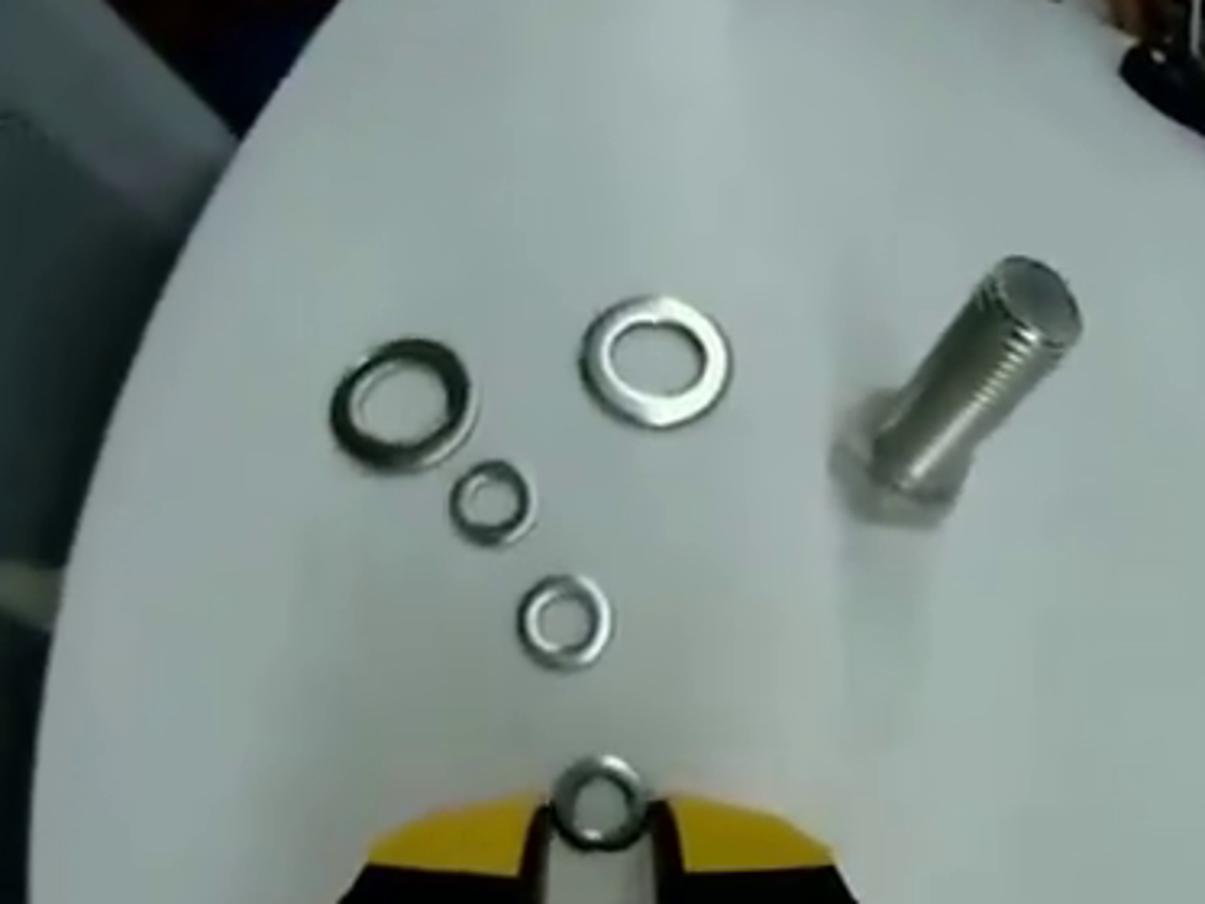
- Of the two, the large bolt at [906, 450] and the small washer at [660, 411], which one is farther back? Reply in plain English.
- Out of the large bolt at [906, 450] and the small washer at [660, 411], the one further from the camera is the small washer.
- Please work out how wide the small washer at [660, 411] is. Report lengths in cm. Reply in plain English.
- Measured across, the small washer at [660, 411] comes to 3.5 cm.
